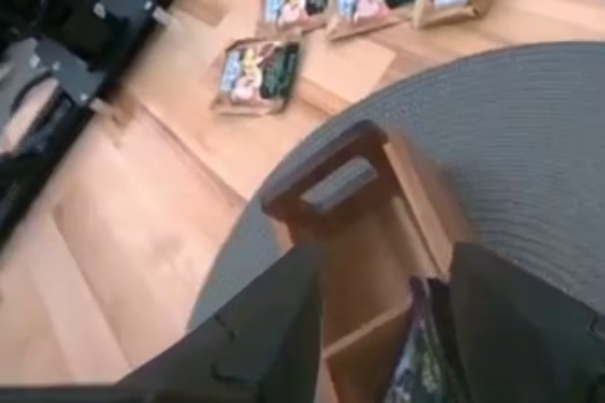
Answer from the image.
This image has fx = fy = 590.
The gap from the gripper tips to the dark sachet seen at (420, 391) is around 114mm.
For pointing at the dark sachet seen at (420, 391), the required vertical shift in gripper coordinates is down.
